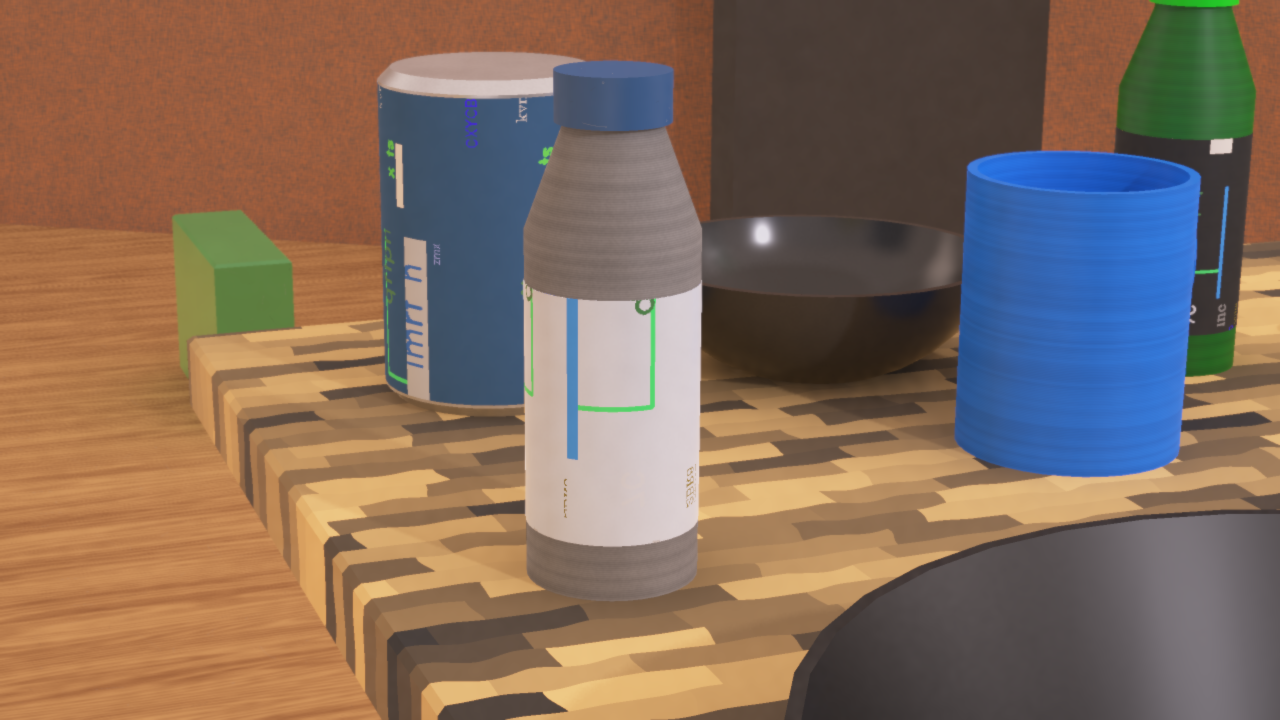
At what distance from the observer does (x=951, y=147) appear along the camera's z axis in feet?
10.814

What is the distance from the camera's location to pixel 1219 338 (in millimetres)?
752

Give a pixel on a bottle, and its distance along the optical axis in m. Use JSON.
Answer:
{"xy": [612, 343], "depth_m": 0.532}

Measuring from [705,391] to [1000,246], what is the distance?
13.1 cm

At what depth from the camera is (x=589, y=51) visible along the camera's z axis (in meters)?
3.474

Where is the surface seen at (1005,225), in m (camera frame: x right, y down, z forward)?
(0.109, -0.040, 0.638)

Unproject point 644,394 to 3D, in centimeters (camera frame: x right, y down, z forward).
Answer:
(0.1, 0.9, 53.7)

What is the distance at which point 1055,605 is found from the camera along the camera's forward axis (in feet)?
1.531

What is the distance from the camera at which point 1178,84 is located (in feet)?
2.383

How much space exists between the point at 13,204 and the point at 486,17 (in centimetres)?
94.1

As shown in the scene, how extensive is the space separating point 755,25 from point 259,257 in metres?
0.887

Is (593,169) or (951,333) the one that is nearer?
(593,169)

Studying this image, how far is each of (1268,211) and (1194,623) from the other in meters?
2.963

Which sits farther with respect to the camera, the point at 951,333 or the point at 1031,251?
the point at 951,333

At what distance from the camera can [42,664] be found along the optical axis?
1980mm

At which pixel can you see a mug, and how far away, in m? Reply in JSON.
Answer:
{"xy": [1075, 311], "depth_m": 0.633}

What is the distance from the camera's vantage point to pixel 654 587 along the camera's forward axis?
553 mm

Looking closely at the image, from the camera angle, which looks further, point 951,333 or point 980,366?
point 951,333

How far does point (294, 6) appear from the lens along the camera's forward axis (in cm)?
356.6
